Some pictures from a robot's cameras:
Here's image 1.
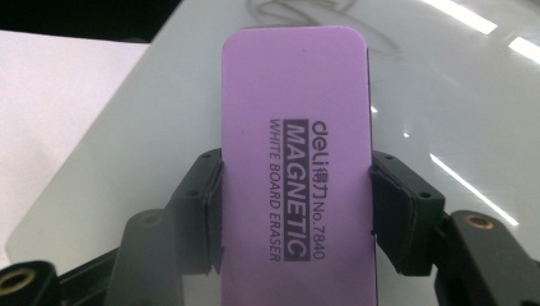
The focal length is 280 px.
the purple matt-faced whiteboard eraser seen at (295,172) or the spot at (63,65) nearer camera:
the purple matt-faced whiteboard eraser seen at (295,172)
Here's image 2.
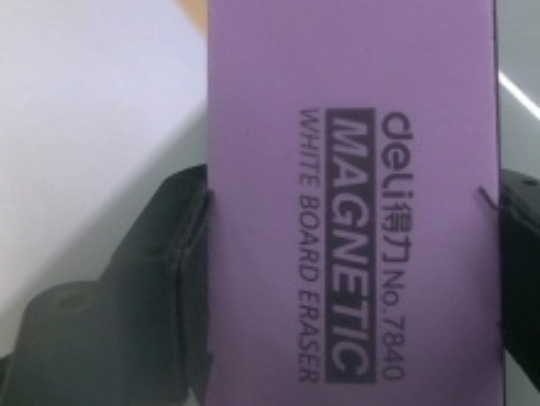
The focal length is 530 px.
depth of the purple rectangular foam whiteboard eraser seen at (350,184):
8.5 centimetres
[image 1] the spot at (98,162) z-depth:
16.7 centimetres
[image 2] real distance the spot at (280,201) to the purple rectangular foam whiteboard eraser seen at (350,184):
1.2 centimetres
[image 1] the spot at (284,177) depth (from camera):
8.6 centimetres
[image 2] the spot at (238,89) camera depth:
8.6 centimetres
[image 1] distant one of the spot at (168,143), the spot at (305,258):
the spot at (168,143)
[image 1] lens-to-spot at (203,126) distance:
14.4 centimetres
